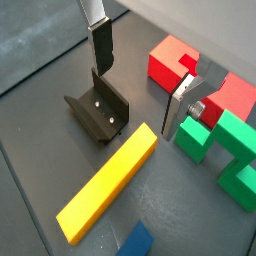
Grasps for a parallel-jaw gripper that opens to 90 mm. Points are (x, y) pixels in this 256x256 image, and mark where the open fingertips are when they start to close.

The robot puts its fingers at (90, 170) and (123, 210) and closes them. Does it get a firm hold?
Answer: Yes

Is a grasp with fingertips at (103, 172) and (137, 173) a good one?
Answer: No

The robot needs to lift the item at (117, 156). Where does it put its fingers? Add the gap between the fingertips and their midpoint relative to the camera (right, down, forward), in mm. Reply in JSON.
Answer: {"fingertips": [[97, 164], [130, 200]], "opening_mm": 83, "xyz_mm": [-22, 75, 290]}

